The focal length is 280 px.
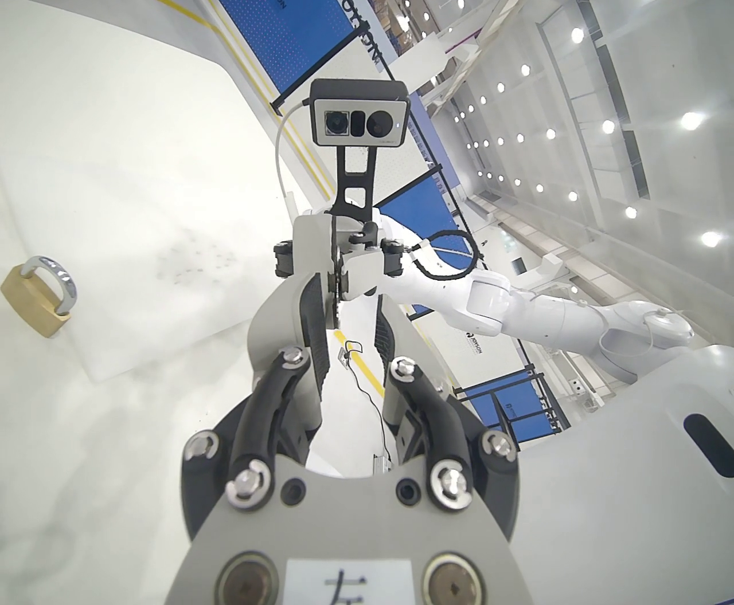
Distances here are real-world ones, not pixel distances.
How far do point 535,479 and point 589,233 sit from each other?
20.496 ft

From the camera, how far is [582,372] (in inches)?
178.04

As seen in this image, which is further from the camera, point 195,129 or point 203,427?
point 195,129

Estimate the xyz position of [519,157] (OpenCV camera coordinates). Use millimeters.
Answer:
(3342, -2978, 5429)

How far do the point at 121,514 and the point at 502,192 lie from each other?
7.699 m

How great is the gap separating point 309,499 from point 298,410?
3.1 centimetres

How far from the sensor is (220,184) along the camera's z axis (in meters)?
0.415

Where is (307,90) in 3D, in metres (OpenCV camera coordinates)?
(-0.483, -2.091, 2.618)

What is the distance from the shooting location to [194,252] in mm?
322

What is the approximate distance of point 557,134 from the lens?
169.36 inches

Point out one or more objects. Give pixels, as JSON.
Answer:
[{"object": "brass padlock", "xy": [33, 303]}]

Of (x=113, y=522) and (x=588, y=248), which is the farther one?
(x=588, y=248)

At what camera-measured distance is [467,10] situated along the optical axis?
379.8cm

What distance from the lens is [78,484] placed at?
0.162 m

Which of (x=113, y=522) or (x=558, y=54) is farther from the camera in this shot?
(x=558, y=54)

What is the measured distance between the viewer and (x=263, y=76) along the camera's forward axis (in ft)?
8.386

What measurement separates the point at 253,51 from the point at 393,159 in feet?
5.454

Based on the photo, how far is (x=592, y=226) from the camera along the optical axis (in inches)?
186.95
